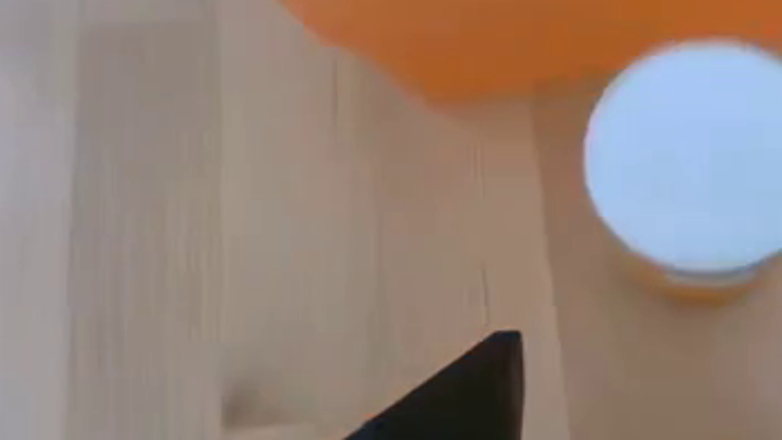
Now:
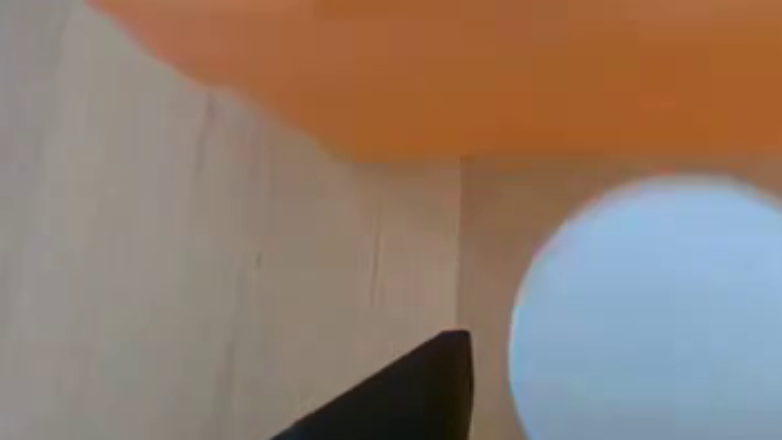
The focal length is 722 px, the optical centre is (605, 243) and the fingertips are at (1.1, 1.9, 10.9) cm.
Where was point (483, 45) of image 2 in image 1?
out of view
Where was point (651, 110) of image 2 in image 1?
[668, 20]
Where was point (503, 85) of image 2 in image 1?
[556, 18]
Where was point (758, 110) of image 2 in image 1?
[750, 4]
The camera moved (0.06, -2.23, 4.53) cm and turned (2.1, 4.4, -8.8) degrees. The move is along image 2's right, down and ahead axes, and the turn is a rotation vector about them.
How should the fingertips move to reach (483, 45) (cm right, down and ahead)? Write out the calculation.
Same point in image 1: out of view, so can't triangulate
Estimated depth: about 10.9 cm
Right of the camera = (x - centre x) * depth / focal length = (483 - 605) * 10.9 / 722 = -1.8 cm
Down from the camera = (y - centre y) * depth / focal length = (45 - 243) * 10.9 / 722 = -3.0 cm
Offset = (right, down, depth) - fingertips = (-1.8, -3.0, 10.9) - (1.1, 1.9, 10.9) = (-2.9, -4.9, 0.0) cm
If I closed now, would that point be between the fingertips? no
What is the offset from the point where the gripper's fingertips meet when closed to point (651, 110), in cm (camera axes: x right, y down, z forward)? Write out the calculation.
Same point in image 1: (668, 20)
Lens distortion: small
Without the rotation = (668, 20) rotated by (-2.1, -4.4, 8.8) degrees = (643, 58)
Disparity in y = 58 - 110 = -52 px
Pixels from centre = 58 - 243 = -185 px
Depth = (focal length * move down - pixels from centre * move ahead) / disparity = (722 * (-2.23) - (-185) * 4.53) / (-52) = (-1610.06 - (-838.05)) / (-52) = -772.01 / (-52) = 14.8 cm
Right of the camera = (x - centre x) * depth / focal length = (651 - 605) * 14.8 / 722 = 0.9 cm
Down from the camera = (y - centre y) * depth / focal length = (110 - 243) * 14.8 / 722 = -2.7 cm
Offset = (right, down, depth) - fingertips = (0.9, -2.7, 14.8) - (1.1, 1.9, 10.9) = (-0.2, -4.6, 3.9) cm
If I closed now, would that point be between the fingertips? no
